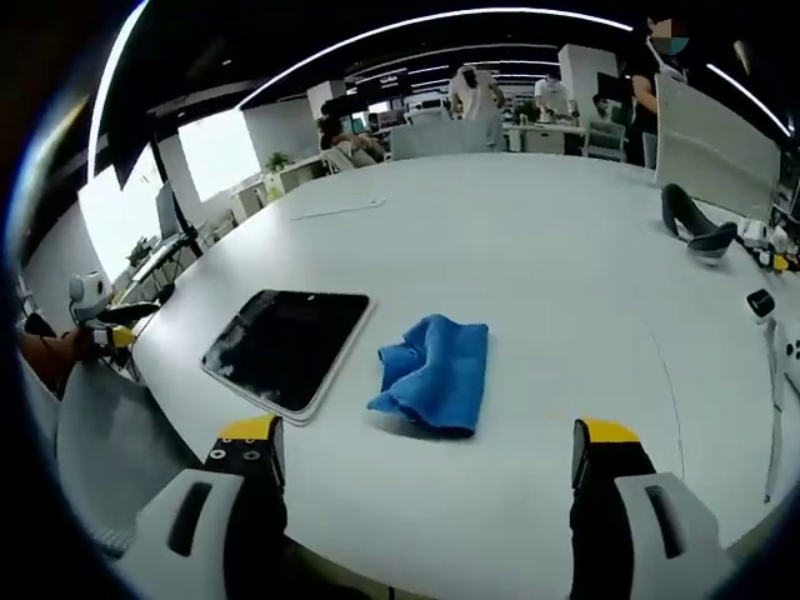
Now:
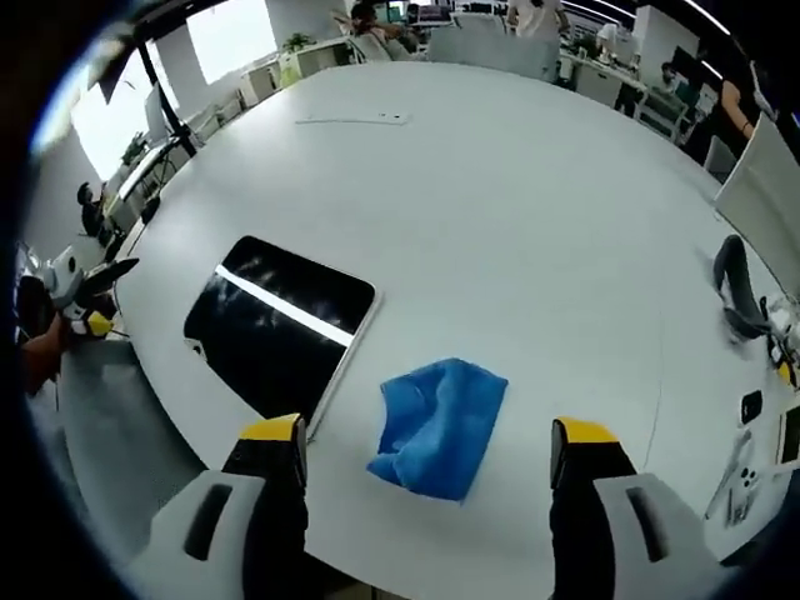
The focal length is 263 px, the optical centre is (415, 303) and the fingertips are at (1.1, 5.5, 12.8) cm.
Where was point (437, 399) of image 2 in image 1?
[426, 346]
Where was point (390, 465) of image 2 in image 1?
[390, 398]
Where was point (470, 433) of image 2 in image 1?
[464, 371]
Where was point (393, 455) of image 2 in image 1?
[391, 389]
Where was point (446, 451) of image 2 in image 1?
[442, 379]
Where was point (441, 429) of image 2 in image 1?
[433, 361]
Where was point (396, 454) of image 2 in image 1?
[395, 387]
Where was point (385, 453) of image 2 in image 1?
[385, 391]
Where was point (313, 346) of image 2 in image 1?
[316, 348]
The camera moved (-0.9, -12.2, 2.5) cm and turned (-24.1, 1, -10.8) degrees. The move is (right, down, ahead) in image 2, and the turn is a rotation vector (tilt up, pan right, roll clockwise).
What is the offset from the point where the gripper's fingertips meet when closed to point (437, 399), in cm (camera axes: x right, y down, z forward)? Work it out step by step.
Match in image 1: (426, 346)
Lens distortion: small
With the camera's turn undone = (426, 346) rotated by (24.1, -1, 10.8) degrees = (424, 235)
Parallax in y = 235 - 399 = -164 px
Pixels from centre = 235 - 303 = -68 px
Depth = (focal length · move down - pixels from centre · move ahead) / parallax = (263 · (-12.2) - (-68) · 2.5) / (-164) = (-3208.6 - (-170)) / (-164) = -3038.6 / (-164) = 18.5 cm
Right of the camera ≈ 1.7 cm
Down from the camera ≈ 7.1 cm
Offset = (right, down, depth) - fingertips = (1.7, 7.1, 18.5) - (1.1, 5.5, 12.8) = (0.6, 1.6, 5.7) cm
Between the fingers? no
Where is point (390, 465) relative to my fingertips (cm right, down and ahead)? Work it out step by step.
Match in image 1: (390, 398)
Lens distortion: too large to triangulate
Estimated depth ≈ 15.1 cm
Right of the camera ≈ -1.7 cm
Down from the camera ≈ 10.8 cm
Offset = (right, down, depth) - fingertips = (-1.7, 10.8, 15.1) - (1.1, 5.5, 12.8) = (-2.8, 5.3, 2.3) cm
Between the fingers? no
